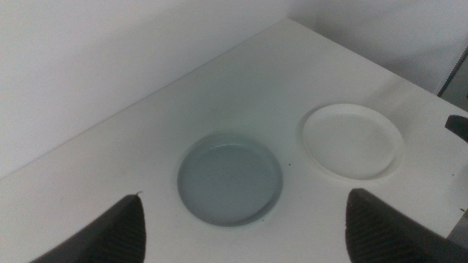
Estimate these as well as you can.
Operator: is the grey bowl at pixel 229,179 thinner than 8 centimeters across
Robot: no
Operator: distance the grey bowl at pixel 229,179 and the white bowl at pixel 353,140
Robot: 25.0 centimeters
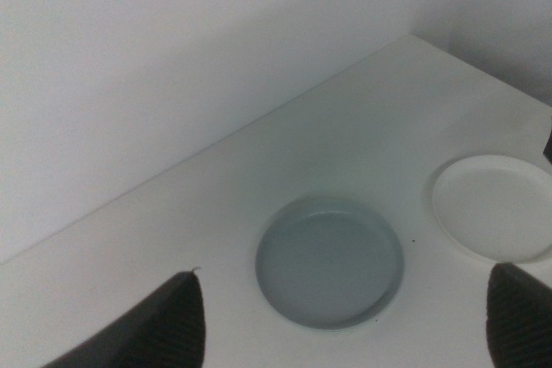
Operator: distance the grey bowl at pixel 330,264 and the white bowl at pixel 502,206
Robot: 24.9 centimeters
